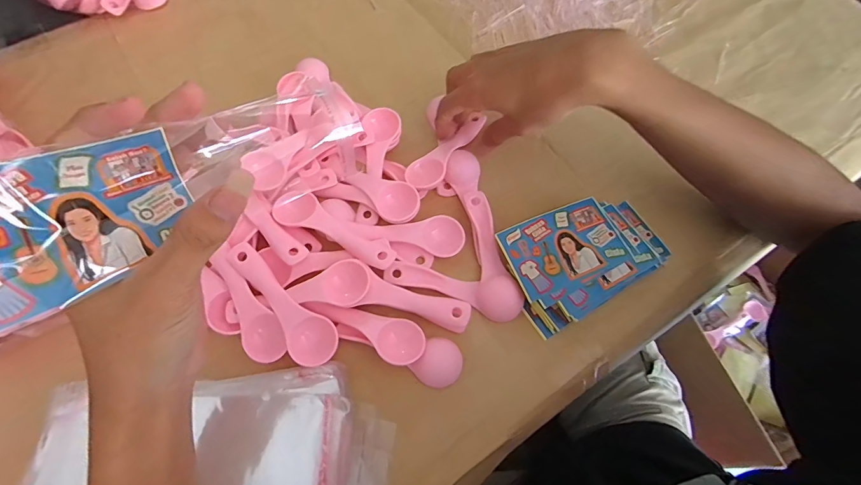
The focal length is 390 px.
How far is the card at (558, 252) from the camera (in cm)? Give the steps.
Edge pixels: (512, 275), (616, 233)
True size across the line of sight ≈ 9.0 cm
Apparent size = sqrt((616 - 512)^2 + (275 - 233)^2) = 112 px
Distance = focal length * true size / apparent size = 390 * 9.0 / 112 = 31.3 cm
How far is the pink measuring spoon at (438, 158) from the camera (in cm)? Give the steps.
Edge pixels: (406, 181), (485, 122)
True size across the line of sight ≈ 9.2 cm
Apparent size = sqrt((485 - 406)^2 + (181 - 122)^2) = 99 px
Distance = focal length * true size / apparent size = 390 * 9.2 / 99 = 36.2 cm
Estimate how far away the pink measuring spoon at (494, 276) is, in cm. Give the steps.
Edge pixels: (461, 196), (508, 321)
True size across the line of sight ≈ 11.1 cm
Apparent size = sqrt((508 - 461)^2 + (321 - 196)^2) = 134 px
Distance = focal length * true size / apparent size = 390 * 11.1 / 134 = 32.3 cm
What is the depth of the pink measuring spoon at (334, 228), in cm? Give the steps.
Edge pixels: (277, 199), (395, 254)
True size across the line of sight ≈ 10.7 cm
Apparent size = sqrt((395 - 277)^2 + (254 - 199)^2) = 130 px
Distance = focal length * true size / apparent size = 390 * 10.7 / 130 = 32.1 cm
